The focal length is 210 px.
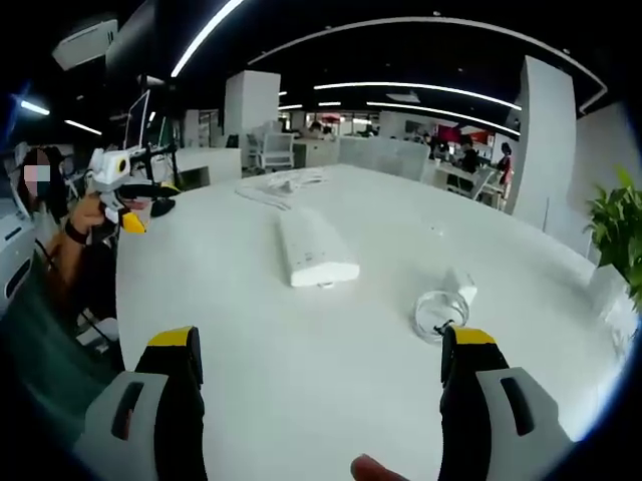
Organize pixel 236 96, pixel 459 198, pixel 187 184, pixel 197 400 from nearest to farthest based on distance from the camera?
pixel 197 400 → pixel 459 198 → pixel 187 184 → pixel 236 96

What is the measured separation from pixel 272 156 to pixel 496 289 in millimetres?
3118

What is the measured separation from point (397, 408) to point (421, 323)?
0.11 meters

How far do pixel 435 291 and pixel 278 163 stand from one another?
3.12 meters

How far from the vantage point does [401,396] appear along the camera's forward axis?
0.456 feet

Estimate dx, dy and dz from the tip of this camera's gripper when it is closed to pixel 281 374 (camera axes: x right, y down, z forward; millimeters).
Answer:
(-47, 66, 32)

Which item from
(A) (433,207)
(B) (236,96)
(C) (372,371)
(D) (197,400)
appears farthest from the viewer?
(B) (236,96)

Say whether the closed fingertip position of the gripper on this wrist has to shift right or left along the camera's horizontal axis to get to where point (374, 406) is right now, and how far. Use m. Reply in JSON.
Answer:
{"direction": "right", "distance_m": 0.033}

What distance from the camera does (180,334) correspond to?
8.2 cm

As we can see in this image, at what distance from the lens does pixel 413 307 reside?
0.24 meters

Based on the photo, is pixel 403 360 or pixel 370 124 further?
pixel 370 124

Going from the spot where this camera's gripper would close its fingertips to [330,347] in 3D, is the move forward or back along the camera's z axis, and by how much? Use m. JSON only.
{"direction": "forward", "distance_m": 0.063}

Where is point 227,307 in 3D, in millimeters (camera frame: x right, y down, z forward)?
(-111, 80, 224)

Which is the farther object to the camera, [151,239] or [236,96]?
[236,96]

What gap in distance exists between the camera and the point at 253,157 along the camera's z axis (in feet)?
12.91

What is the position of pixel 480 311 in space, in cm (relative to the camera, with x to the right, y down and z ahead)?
(22.4, 10.1, 22.3)

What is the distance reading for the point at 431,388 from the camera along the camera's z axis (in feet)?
0.46

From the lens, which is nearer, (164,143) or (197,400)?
(197,400)

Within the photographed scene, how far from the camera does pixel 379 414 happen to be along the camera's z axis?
126 mm

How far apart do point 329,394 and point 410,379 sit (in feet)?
0.25

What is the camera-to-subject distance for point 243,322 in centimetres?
20.8

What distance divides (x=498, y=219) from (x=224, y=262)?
0.87 m

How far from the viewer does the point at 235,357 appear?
16.9cm

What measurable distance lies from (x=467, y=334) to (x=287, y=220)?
1.111 feet

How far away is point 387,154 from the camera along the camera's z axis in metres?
1.19

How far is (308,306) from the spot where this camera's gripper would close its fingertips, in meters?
0.12

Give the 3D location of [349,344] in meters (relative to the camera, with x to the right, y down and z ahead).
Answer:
(0.028, 0.106, 0.194)
